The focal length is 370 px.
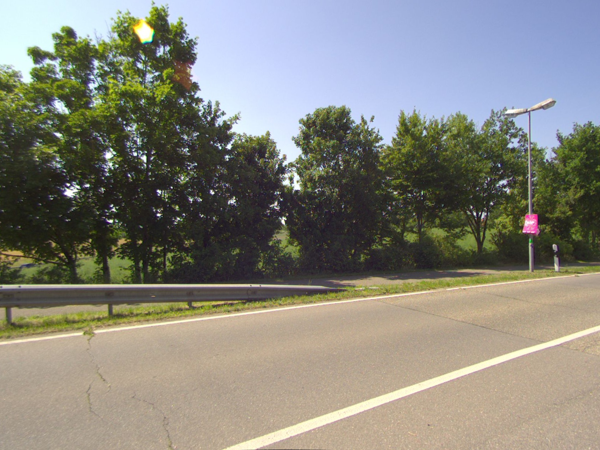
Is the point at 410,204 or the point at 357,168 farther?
the point at 410,204

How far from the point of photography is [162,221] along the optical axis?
41.1 ft

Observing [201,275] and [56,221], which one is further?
[201,275]

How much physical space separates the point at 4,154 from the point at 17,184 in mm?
973

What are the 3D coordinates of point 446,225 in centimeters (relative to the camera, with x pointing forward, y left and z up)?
(2170, -846, -6)

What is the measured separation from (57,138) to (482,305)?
46.3ft

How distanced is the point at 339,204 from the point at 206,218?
20.0 ft

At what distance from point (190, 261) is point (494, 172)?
751 inches

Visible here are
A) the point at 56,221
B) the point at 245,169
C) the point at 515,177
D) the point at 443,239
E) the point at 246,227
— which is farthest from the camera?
the point at 515,177

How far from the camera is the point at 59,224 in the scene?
35.6 feet

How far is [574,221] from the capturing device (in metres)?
29.7

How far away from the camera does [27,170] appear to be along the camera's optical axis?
9.73 metres

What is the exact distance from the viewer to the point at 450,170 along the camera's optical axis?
21082 millimetres

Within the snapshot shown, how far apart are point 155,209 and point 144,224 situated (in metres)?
1.14

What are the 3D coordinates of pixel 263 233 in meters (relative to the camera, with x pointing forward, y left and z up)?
(14.69, 1.48, -0.34)

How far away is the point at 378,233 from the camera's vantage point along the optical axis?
1797 centimetres

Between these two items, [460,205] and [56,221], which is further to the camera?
[460,205]

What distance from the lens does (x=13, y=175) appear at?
32.8ft

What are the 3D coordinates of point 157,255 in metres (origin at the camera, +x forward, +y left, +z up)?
(14.17, 5.55, -1.16)

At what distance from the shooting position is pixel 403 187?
21.3 m

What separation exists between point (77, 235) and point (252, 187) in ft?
21.7

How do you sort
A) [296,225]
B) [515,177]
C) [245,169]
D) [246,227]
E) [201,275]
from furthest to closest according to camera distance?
[515,177]
[296,225]
[246,227]
[245,169]
[201,275]

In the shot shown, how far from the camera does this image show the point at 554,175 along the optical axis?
1138 inches
